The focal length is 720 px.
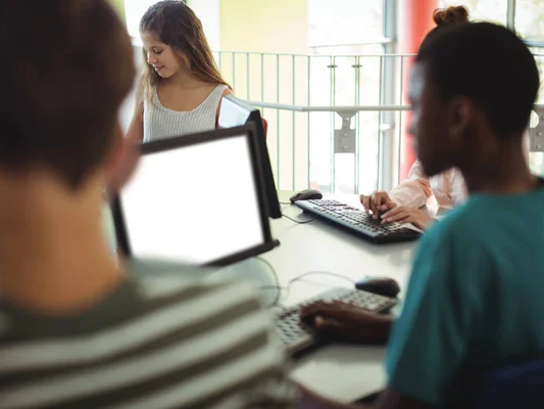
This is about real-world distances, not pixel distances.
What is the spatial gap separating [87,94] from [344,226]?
137 centimetres

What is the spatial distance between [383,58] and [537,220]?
565 cm

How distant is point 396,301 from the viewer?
1.42 metres

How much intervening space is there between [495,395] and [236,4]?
16.5ft

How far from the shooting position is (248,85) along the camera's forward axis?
570cm

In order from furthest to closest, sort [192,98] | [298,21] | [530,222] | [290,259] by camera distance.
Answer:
[298,21]
[192,98]
[290,259]
[530,222]

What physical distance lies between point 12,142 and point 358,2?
6374mm

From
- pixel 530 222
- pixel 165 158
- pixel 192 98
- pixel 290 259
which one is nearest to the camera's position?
pixel 530 222

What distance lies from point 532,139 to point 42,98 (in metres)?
2.84

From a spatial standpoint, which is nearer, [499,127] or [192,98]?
[499,127]

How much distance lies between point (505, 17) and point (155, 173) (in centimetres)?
566

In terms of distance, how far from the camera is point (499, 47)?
41.5 inches

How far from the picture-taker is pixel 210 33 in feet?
17.8

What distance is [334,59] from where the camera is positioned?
5.70 metres

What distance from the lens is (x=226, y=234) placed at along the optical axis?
150cm

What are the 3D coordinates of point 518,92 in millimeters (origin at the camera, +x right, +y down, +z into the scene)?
(364, -165, 1067)

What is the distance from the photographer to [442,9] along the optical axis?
214 centimetres

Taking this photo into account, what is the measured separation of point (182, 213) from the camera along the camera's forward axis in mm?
1416

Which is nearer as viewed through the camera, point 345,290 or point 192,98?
point 345,290

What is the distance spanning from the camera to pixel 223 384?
0.68m

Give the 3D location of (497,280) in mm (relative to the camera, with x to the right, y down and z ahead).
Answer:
(299, 101, 960)

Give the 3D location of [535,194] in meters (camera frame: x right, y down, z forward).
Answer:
(0.38, -0.01, 1.04)

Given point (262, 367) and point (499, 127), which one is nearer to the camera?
point (262, 367)
